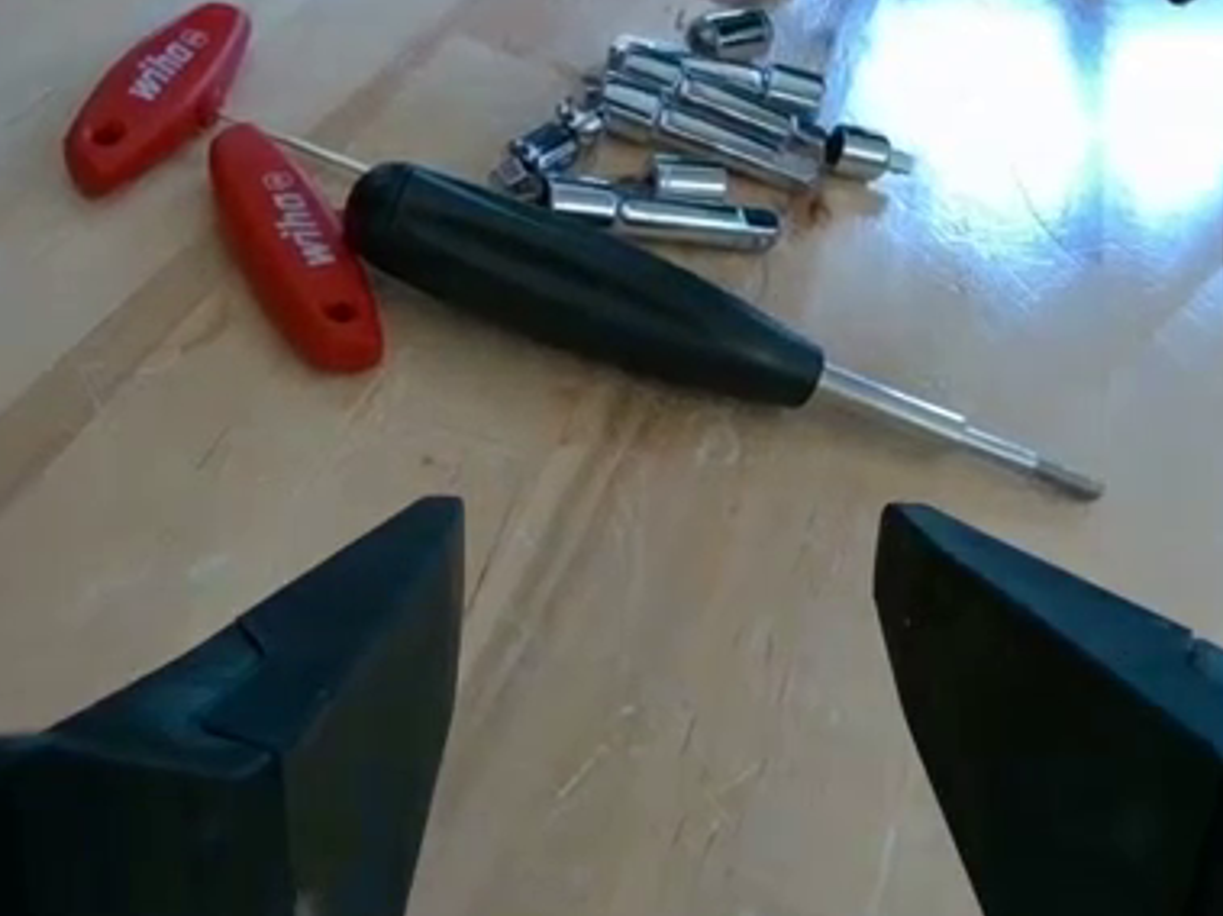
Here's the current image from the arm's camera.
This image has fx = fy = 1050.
Side to side, the width of the handle @ column 288, row 243 is about 2.5 cm.
The picture puts the handle @ column 288, row 243 at a depth of 24.1 cm.
The distance from the camera to the black-handled screwdriver @ column 501, row 259 is 24.3 cm.
Measured in 3D, the distance from the handle @ column 288, row 243 to the black-handled screwdriver @ column 501, row 259 is 4.9 cm.
